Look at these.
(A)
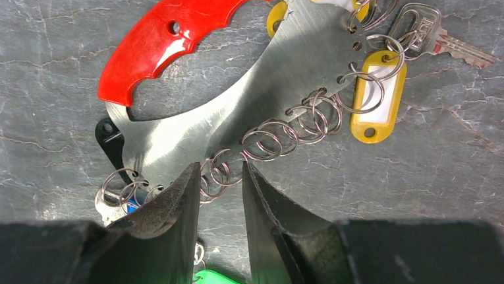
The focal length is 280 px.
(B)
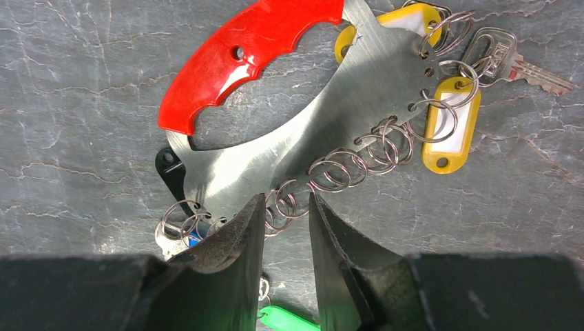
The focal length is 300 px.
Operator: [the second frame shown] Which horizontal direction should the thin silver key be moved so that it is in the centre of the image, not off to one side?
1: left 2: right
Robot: 1
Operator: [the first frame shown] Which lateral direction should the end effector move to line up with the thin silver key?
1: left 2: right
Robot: 2
